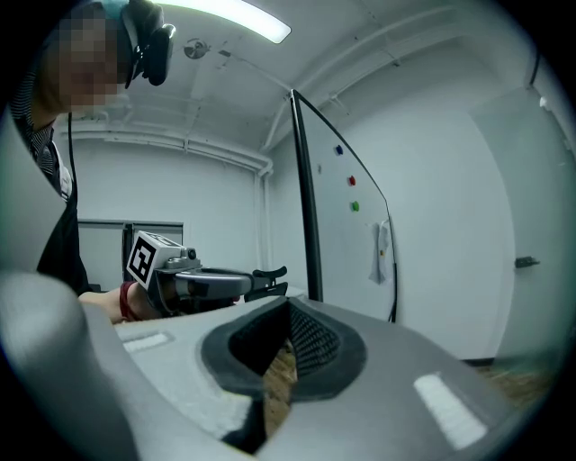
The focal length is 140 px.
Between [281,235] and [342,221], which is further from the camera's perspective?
[281,235]

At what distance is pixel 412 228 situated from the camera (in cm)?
100.4

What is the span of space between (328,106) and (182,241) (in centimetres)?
297.8

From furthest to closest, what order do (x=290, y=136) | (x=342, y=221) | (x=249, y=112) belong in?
(x=290, y=136), (x=249, y=112), (x=342, y=221)

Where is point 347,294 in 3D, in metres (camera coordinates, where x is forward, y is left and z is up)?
(0.259, -0.126, -0.135)

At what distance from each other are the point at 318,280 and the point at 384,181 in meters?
1.506

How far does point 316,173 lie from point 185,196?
2.126 m

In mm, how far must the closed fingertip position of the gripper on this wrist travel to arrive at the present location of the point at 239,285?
74

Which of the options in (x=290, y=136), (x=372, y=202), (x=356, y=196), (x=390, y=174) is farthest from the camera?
(x=290, y=136)

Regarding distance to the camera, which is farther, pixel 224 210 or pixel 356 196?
pixel 224 210

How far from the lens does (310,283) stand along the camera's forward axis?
0.191 meters

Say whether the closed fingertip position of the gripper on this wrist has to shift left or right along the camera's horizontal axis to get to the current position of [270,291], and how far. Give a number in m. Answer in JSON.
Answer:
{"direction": "left", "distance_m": 0.172}

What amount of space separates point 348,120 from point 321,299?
2.155 metres

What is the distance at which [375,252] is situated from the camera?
1.620 feet

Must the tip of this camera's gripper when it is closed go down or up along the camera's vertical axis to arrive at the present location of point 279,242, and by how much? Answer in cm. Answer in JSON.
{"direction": "down", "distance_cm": 14.6}

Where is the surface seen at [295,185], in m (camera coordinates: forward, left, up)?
(2.103, -0.117, 0.731)

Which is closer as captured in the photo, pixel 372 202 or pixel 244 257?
pixel 372 202

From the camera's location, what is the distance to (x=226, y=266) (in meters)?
1.899

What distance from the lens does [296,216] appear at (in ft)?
6.772

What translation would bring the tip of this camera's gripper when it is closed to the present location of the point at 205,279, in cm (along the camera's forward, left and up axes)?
(3.7, 9.2, -0.5)

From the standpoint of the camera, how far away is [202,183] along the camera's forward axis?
1823 mm

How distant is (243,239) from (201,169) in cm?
129.6

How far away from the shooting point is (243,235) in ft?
6.953

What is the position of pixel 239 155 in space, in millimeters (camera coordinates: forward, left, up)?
(1931, 766, 1198)

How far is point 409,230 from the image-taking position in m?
1.023

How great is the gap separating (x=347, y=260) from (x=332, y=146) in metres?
0.300

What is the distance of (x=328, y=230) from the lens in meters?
0.232
